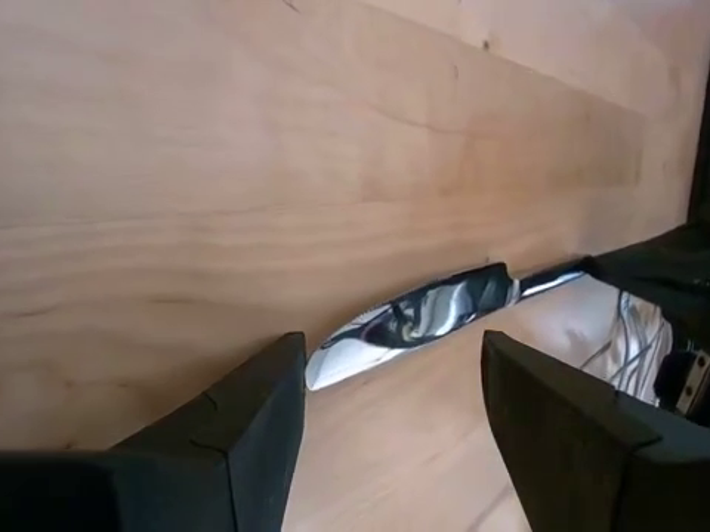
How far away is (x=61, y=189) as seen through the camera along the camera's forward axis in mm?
70

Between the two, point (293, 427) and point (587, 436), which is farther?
point (293, 427)

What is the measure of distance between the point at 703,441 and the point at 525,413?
2.7cm

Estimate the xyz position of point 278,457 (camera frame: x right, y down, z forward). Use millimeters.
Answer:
(-14, 34, 85)

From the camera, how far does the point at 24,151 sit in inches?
2.59

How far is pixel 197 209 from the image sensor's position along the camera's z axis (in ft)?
0.281

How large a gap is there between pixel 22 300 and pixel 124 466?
0.046 metres

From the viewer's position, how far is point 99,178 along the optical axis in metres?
0.073

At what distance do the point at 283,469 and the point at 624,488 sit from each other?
2.21 inches

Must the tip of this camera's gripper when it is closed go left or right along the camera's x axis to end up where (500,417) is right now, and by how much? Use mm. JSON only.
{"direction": "right", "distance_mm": 20}

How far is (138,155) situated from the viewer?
77mm

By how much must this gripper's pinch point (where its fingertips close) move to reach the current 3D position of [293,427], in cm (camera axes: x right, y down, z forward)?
(-2.0, 1.1, -1.7)

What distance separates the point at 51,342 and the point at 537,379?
3.05 inches

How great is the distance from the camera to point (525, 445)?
0.084 m

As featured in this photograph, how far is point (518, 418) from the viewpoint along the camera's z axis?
87 mm

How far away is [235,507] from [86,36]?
0.070 m

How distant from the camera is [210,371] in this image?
0.093 metres

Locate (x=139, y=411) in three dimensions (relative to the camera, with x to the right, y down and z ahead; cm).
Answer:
(-3.8, 2.6, 8.4)

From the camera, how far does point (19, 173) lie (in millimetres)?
66

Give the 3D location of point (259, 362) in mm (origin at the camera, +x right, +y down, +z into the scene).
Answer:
(-17, 17, 85)

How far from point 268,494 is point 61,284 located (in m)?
0.047

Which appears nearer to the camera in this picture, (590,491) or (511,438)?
(590,491)

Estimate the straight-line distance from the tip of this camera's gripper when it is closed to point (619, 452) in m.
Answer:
0.055

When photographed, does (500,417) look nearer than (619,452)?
No
